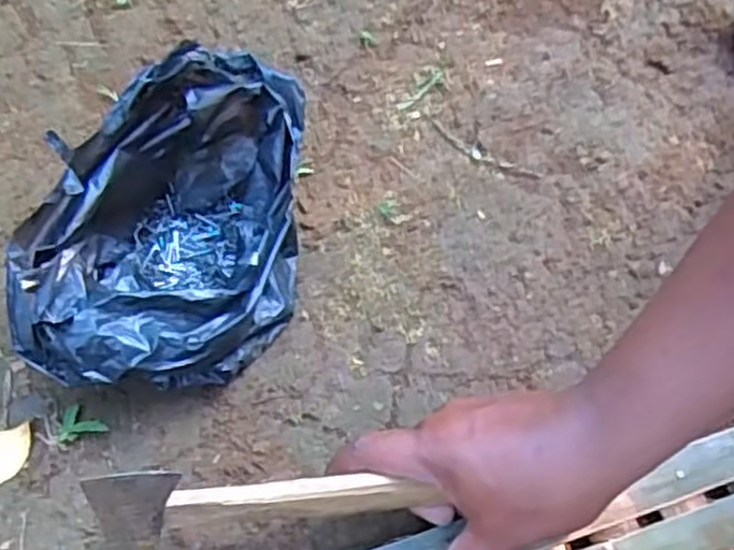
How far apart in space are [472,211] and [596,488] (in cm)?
24.7

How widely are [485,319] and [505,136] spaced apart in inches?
5.96

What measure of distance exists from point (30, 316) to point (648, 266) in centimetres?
40.8

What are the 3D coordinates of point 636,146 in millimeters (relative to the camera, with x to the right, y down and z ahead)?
(192, -90, 634)

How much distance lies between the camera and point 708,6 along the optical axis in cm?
70.7

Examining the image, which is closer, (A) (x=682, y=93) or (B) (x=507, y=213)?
(B) (x=507, y=213)

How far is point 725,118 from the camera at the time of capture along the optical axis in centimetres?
66.2

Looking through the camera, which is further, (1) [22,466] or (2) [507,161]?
(2) [507,161]

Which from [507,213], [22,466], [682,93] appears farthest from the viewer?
[682,93]

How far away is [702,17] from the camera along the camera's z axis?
0.701m

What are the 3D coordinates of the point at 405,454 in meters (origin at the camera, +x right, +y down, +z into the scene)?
(0.019, 0.094, 0.414)

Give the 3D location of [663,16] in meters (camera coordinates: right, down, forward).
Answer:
(0.227, -0.197, 0.698)

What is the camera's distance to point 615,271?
0.580 meters

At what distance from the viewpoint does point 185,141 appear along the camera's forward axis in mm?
502

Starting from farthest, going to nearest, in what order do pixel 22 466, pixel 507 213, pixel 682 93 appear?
pixel 682 93
pixel 507 213
pixel 22 466

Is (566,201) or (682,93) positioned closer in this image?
(566,201)

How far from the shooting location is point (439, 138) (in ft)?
2.014

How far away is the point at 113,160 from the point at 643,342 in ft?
0.997

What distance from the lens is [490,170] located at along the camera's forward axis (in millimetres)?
607

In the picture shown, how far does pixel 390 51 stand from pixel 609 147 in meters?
0.178

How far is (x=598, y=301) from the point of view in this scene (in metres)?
0.568

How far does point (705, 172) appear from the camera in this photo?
0.633m
